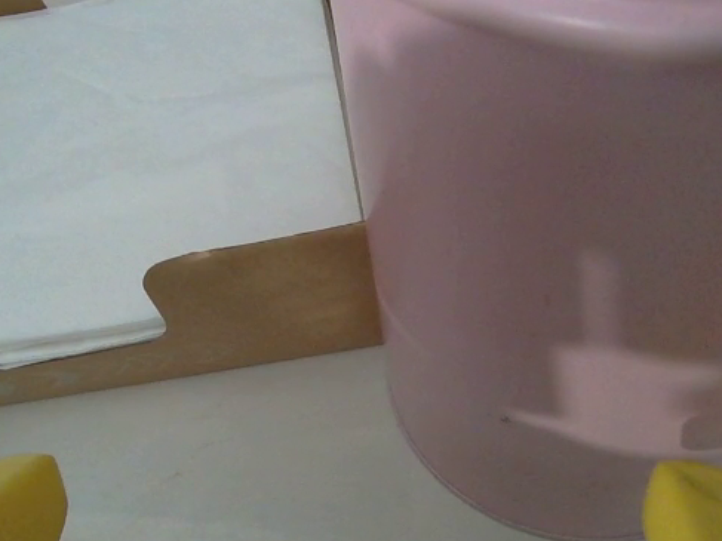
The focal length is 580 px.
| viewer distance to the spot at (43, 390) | 7 inches |
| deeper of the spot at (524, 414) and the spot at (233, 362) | the spot at (233, 362) |
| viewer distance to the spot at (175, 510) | 6 inches |
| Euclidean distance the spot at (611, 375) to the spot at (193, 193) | 6 inches |
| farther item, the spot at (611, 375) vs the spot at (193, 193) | the spot at (193, 193) |
